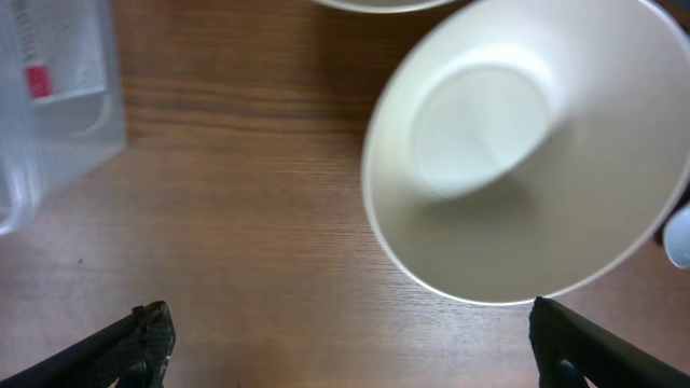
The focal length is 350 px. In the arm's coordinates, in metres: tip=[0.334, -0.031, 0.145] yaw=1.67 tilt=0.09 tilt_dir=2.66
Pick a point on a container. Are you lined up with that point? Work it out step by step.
Container: at (60, 93)
Where the gripper would land: (332, 165)
Error right in the image ≈ -0.119 m
Error up in the image ≈ 0.053 m
Image right, in the arm's axes = (cos(yaw), sin(yaw)) = (cos(1.67), sin(1.67)) = (-0.099, 0.995)
Image up, in the arm's axes = (-sin(yaw), cos(yaw)) = (-0.995, -0.099)
Move = error right × image right + error up × image up = -0.119 × (-0.099, 0.995) + 0.053 × (-0.995, -0.099) = (-0.041, -0.124) m
Goal = tip + move = (0.334, -0.031) + (-0.041, -0.124) = (0.293, -0.155) m
Distance to move = √((-0.041)² + (-0.124)²) = 0.131 m
Lined up (within 0.02 m)? 0.131 ≥ 0.02, so no
